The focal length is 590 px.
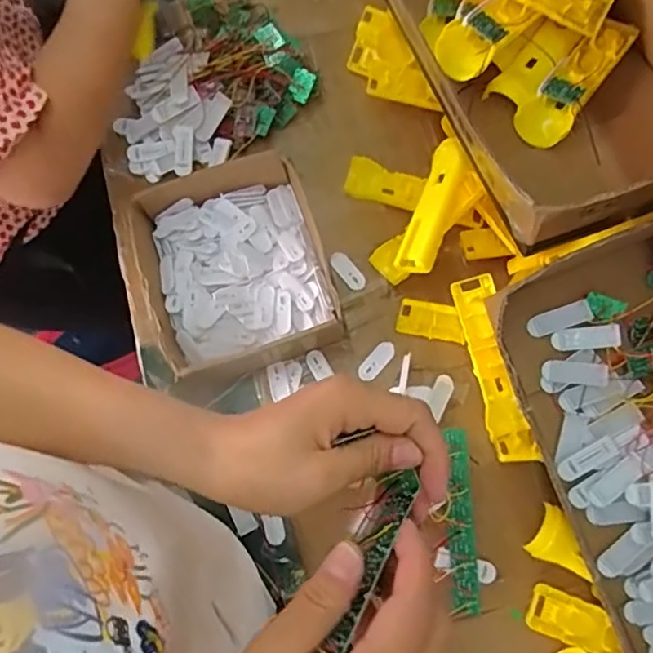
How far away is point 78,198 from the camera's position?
727mm

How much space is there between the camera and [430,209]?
24.39 inches

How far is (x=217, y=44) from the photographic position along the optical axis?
0.704 meters

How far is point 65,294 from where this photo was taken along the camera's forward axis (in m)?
0.733

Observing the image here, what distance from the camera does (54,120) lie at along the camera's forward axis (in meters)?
0.539

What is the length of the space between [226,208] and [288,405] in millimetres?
415

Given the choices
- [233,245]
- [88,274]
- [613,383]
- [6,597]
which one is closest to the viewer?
[6,597]

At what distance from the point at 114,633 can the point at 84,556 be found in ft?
0.103

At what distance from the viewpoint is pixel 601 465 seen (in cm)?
53.9

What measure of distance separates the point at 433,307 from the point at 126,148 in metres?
0.411

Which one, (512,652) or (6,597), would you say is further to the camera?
(512,652)

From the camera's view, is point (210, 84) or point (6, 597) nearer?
point (6, 597)

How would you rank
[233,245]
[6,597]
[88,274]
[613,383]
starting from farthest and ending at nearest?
[88,274]
[233,245]
[613,383]
[6,597]

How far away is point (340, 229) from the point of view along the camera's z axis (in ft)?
2.210

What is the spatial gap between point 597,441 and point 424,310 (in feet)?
0.673

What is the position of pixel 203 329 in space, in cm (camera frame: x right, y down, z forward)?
(-13.0, 0.3, 62.6)

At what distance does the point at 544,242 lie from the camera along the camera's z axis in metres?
0.520

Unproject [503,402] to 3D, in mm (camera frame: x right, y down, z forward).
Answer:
(179, 77, 598)

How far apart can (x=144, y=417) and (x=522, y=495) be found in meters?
0.425

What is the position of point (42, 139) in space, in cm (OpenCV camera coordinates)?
(-26.2, -17.2, 54.6)

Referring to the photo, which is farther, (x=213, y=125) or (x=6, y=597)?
(x=213, y=125)

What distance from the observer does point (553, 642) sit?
56.0 centimetres

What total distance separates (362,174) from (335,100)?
0.380 ft
